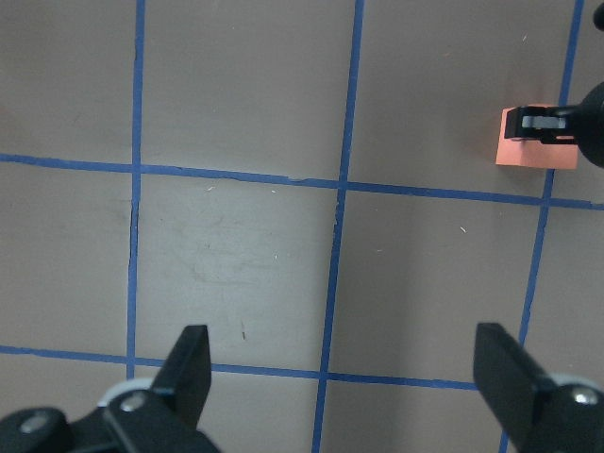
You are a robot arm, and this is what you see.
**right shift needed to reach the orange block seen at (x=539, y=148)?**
Yep.

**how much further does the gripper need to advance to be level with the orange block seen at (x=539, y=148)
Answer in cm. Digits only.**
31.4

